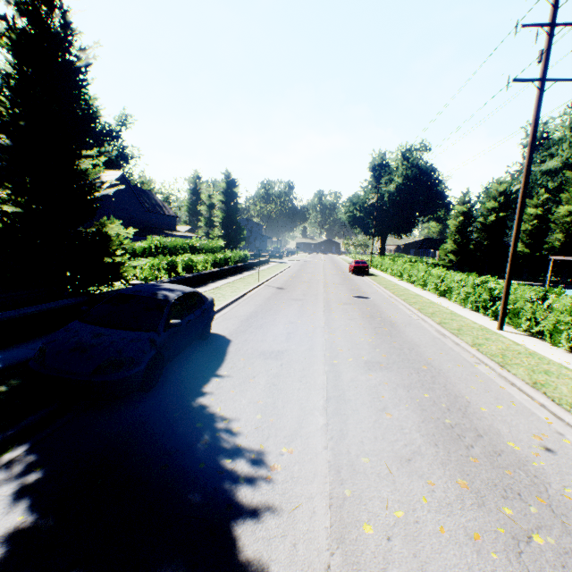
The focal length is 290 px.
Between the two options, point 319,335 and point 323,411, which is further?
point 319,335

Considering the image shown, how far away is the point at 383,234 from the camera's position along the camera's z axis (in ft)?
196

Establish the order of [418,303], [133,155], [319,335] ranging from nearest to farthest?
[319,335], [418,303], [133,155]

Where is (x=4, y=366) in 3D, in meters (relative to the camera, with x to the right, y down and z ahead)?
(-5.80, 1.66, 5.89)

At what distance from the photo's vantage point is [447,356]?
830 cm

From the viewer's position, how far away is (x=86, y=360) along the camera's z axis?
4.69m

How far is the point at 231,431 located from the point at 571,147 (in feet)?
205

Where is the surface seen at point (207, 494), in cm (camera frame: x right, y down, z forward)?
(-91, 242, 331)

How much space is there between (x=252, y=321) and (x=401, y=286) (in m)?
16.5

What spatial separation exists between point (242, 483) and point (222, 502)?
0.34 meters

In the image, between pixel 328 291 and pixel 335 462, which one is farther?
pixel 328 291

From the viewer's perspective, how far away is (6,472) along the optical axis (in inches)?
137

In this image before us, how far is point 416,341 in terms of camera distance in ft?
31.0

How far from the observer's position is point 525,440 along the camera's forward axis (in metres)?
4.67

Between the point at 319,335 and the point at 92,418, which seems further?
the point at 319,335

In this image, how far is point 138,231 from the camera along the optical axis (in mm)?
39062

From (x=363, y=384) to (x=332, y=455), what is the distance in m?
2.41

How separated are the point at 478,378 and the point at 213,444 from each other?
20.9 feet

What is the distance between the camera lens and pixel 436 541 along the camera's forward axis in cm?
293

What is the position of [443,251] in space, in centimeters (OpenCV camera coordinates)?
(2367, -516, 4291)

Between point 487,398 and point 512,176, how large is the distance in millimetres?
59478

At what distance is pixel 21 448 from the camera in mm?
3875

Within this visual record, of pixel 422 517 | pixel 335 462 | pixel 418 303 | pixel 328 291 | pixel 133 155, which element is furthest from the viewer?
pixel 133 155
